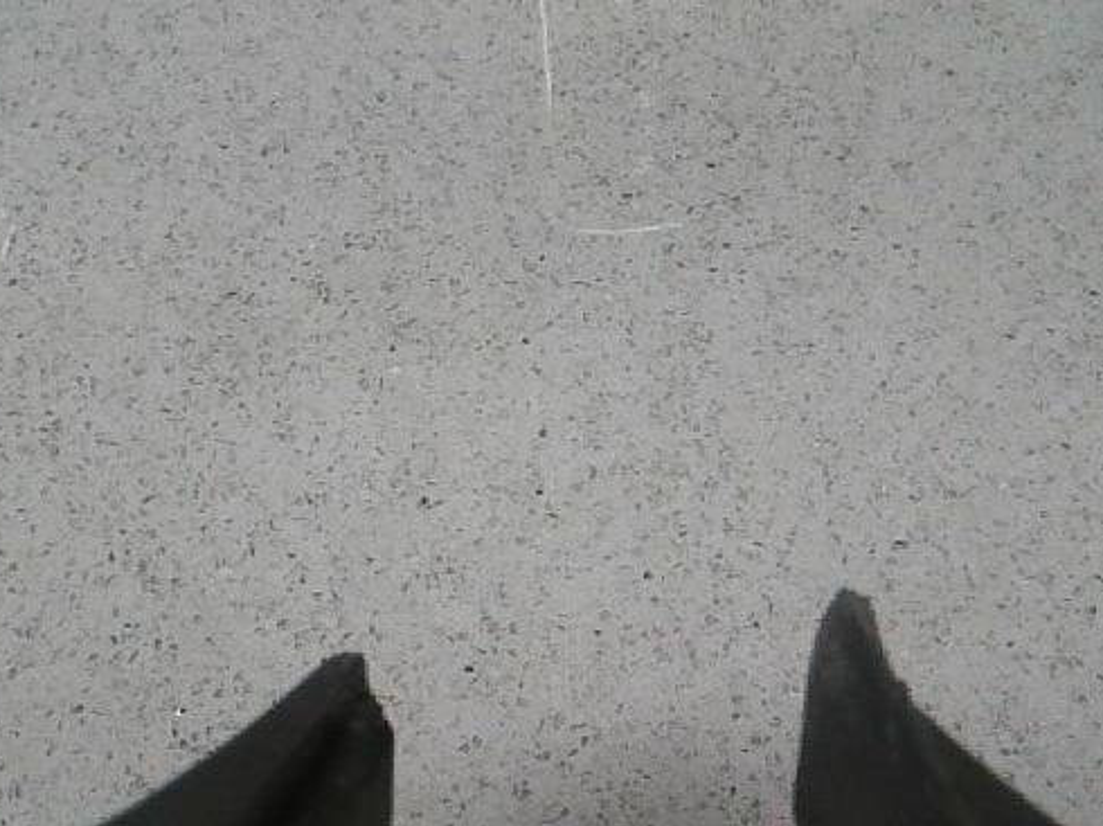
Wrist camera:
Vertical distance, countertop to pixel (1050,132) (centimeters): 0.0
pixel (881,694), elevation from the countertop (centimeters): 18.3
